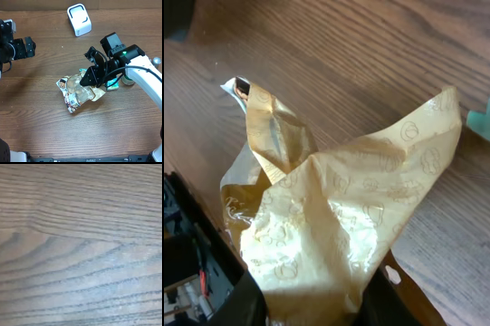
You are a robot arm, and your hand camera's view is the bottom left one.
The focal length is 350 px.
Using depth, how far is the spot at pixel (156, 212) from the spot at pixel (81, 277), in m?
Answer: They're about 0.096 m apart.
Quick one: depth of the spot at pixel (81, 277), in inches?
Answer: Roughly 12.0 in.
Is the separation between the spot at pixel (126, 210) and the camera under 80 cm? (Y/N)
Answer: Y
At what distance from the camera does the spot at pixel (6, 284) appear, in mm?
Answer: I'd say 296 mm.
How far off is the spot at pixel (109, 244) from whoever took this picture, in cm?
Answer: Close to 31.5 cm.
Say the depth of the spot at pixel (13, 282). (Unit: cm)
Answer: 29.7 cm or so.
